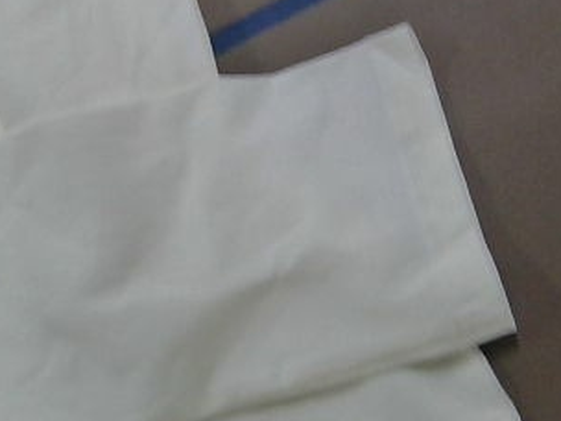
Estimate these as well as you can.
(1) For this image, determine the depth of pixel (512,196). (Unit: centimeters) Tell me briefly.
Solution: Seen from the camera, pixel (512,196) lies at a depth of 31.0 centimeters.
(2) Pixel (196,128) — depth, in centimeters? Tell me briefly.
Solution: Pixel (196,128) appears at a camera distance of 33.7 centimeters.
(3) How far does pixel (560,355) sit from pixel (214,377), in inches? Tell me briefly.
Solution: Going straight from pixel (214,377) to pixel (560,355) covers 4.8 inches.
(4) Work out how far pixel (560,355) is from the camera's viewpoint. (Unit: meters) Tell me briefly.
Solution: From the viewpoint of this photo, pixel (560,355) is 0.297 meters away.
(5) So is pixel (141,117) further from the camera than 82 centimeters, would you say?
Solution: no
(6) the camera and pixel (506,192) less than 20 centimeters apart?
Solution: no
